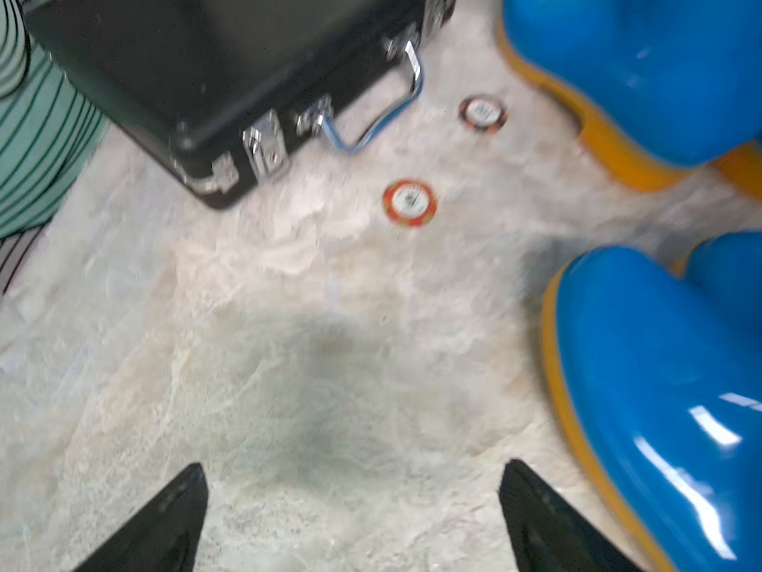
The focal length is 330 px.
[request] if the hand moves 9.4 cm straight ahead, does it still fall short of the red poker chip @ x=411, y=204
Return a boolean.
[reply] True
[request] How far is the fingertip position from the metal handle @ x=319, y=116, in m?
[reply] Approx. 0.222 m
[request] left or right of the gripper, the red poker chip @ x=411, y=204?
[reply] Right
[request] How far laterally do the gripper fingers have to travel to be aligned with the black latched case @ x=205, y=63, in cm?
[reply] Left by 9.7 cm
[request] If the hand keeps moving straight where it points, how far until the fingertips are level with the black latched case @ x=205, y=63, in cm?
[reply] Approx. 19.1 cm
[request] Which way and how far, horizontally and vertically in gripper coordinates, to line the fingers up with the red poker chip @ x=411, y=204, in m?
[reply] Right by 0.042 m and up by 0.026 m
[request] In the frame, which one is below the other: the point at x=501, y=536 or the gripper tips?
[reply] The point at x=501, y=536
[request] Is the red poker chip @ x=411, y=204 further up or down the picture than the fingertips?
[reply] Up
